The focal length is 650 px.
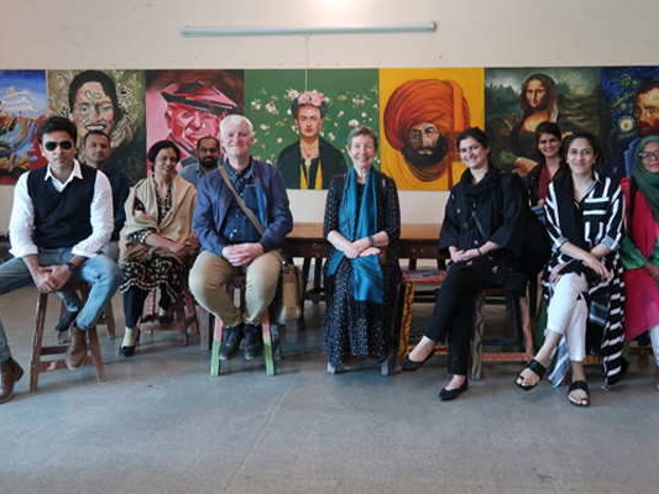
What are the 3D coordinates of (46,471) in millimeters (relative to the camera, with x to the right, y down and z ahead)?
(-1054, 838, 2497)

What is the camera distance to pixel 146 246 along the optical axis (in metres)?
4.25

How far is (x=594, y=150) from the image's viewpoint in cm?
331

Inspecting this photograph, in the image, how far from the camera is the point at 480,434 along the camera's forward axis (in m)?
2.75

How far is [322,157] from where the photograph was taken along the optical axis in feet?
20.6

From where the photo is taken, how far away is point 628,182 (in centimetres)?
351

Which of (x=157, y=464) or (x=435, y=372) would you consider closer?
(x=157, y=464)

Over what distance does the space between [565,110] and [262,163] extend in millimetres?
3317

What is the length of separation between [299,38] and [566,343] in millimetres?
4101

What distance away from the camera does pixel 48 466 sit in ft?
8.32

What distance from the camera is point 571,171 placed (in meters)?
3.44

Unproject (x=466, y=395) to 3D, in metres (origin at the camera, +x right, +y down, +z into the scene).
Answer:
(0.70, 0.76, 3.26)

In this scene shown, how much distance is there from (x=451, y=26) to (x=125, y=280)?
150 inches

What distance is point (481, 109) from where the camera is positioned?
6.03 m

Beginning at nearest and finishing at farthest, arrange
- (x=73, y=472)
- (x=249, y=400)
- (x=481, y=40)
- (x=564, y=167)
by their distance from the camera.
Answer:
(x=73, y=472)
(x=249, y=400)
(x=564, y=167)
(x=481, y=40)

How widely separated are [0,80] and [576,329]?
5961 millimetres

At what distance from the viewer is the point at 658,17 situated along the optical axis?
226 inches

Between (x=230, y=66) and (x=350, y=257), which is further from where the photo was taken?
(x=230, y=66)

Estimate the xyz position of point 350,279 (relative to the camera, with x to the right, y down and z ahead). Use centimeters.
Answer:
(12, 18, 359)

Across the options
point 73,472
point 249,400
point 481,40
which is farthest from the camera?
point 481,40

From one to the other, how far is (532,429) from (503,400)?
0.38m

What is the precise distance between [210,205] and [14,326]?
2023mm

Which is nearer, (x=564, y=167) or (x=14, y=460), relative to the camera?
(x=14, y=460)
